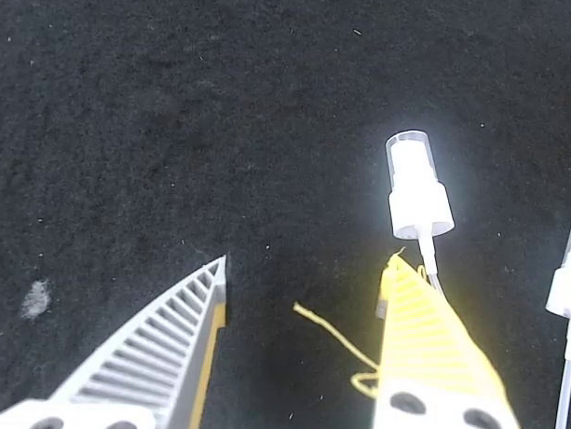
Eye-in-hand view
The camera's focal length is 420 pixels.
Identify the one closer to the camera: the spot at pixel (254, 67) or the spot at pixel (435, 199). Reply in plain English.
Pretty sure it's the spot at pixel (435, 199).

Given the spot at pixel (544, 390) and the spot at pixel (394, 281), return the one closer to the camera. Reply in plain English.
Looks like the spot at pixel (394, 281).

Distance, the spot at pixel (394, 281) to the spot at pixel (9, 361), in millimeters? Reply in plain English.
About 130 mm apart.

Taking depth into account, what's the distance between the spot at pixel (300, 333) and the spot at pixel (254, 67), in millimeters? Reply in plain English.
I'd say 118 mm.

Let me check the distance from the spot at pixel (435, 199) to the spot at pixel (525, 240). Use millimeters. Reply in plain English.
52 mm

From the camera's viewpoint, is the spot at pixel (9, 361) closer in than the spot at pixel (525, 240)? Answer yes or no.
yes

